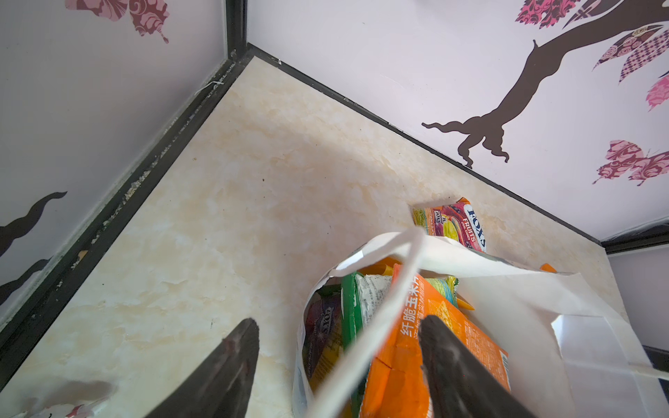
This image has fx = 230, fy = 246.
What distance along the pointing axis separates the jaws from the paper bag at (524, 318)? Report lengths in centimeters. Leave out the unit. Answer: 8.3
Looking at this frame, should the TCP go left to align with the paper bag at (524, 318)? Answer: no
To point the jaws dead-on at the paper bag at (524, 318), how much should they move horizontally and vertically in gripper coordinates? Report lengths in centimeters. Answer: 17.4 to the right and 10.1 down
